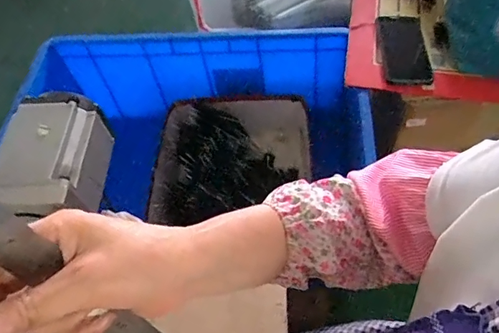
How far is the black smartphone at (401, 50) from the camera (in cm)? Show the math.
Edge pixels: (397, 16), (410, 84)
Real span across the view ≈ 12.5 cm
Span in pixels = √((410 - 397)² + (84 - 16)²) = 69 px
Focal length ≈ 440 px
Distance from the camera = focal length × real span / span in pixels = 440 × 12.5 / 69 = 79.7 cm
